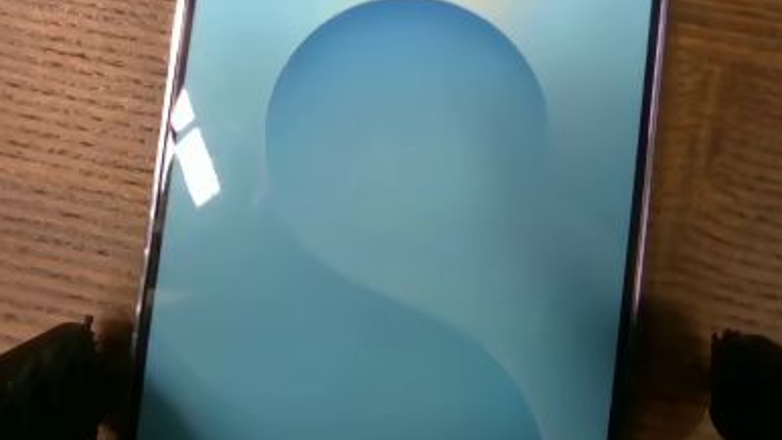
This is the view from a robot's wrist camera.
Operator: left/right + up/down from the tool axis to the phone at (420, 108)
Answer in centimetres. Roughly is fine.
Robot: 0 cm to the right; 3 cm up
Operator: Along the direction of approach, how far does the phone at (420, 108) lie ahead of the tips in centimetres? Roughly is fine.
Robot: 2 cm
